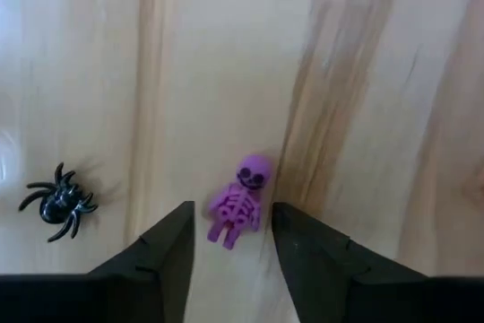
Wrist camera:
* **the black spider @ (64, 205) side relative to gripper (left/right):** left
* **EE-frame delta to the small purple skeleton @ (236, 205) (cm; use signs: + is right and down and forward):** -0.1, -0.7, -0.7
